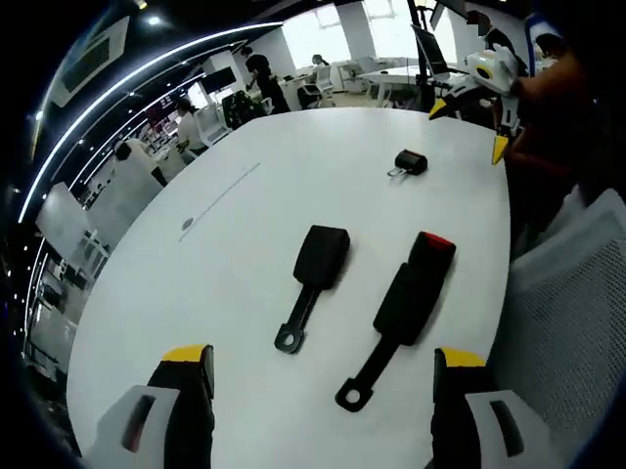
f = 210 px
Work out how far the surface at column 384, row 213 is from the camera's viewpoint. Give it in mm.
about 292 millimetres
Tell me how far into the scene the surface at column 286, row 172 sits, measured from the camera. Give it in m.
about 0.432 metres
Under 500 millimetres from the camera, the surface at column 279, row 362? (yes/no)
yes
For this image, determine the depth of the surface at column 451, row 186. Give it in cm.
about 29.1 centimetres
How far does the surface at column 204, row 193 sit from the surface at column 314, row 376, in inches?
about 21.0 inches
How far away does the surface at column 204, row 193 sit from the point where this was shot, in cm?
about 50.1 centimetres
